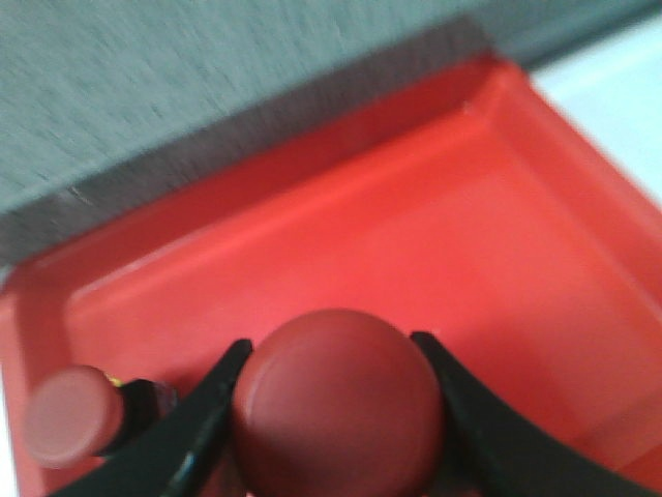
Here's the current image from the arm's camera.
(1) Let me know the depth of the point at 189,412. Answer in millimeters. Number only.
Solution: 83
(2) How far is the point at 240,22 from where the picture was taken in millimeters? Number only.
Solution: 271
(3) So how far away from us is the point at 107,95 in this picture in millimeters? Number only.
Solution: 258
(4) How far off is the point at 180,158 from whoever took this picture in millimeters? Number only.
Solution: 251
(5) Of the point at 242,239 and the point at 182,415, is the latter farther from the camera? (Y/N)
Solution: N
(6) What's the depth of the point at 20,214 in this frame in millimeters? Number only.
Solution: 238
(7) What is the Euclidean distance between the point at 240,22 and the point at 20,214 in millimeters? Number only.
Solution: 145
